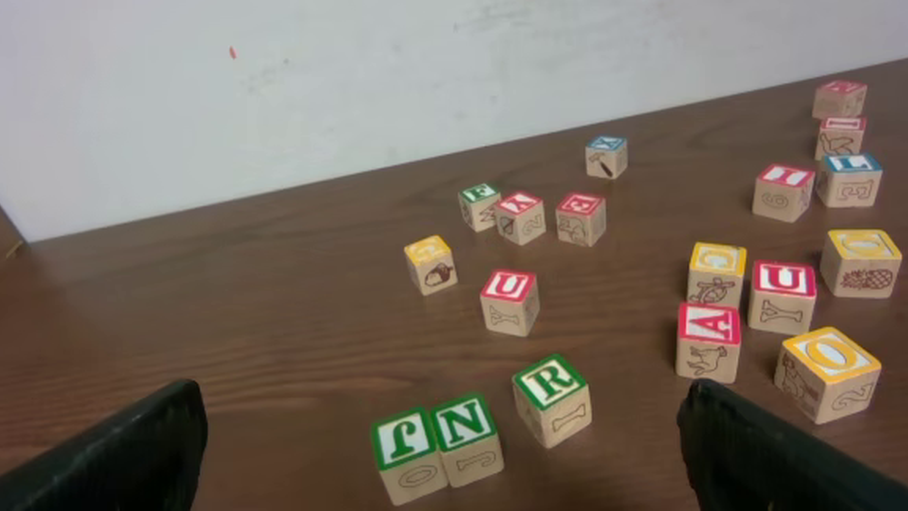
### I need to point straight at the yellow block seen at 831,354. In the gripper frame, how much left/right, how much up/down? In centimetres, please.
19.2 centimetres to the right; 9.2 centimetres down

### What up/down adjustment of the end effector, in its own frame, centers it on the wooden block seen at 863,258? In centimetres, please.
7.4 centimetres down

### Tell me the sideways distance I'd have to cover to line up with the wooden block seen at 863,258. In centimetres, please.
24.9 centimetres to the right

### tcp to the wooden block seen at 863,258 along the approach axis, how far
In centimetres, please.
18.8 centimetres

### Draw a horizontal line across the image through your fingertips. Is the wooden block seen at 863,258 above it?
yes

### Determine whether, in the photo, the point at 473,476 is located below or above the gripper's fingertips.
below

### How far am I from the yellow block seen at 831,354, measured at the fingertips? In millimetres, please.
247 millimetres

